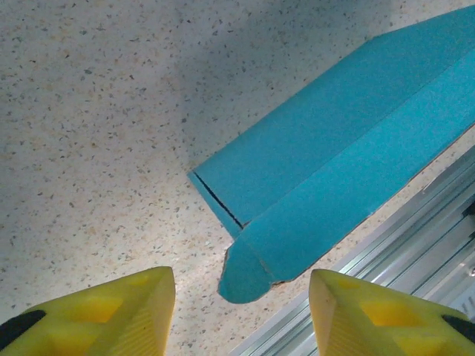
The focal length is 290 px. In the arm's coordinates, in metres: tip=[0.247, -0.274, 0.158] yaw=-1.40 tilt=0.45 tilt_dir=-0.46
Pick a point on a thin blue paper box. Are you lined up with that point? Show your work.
Thin blue paper box: at (312, 170)
Spot straight below the gripper: (234, 272)
Error right in the picture ≈ 0.033 m
Error up in the picture ≈ 0.035 m
Picture right, in the arm's axes = (cos(yaw), sin(yaw)) = (cos(-1.40), sin(-1.40)) = (0.170, -0.985)
Picture up, in the arm's axes = (-sin(yaw), cos(yaw)) = (0.985, 0.170)
Move = error right * picture right + error up * picture up = 0.033 * (0.170, -0.985) + 0.035 * (0.985, 0.170) = (0.040, -0.027) m
Target = tip + move = (0.247, -0.274) + (0.040, -0.027) = (0.287, -0.301) m
Distance to move = sqrt(0.040^2 + (-0.027)^2) = 0.048 m
Lined up (within 0.02 m)? 0.048 >= 0.02, so no
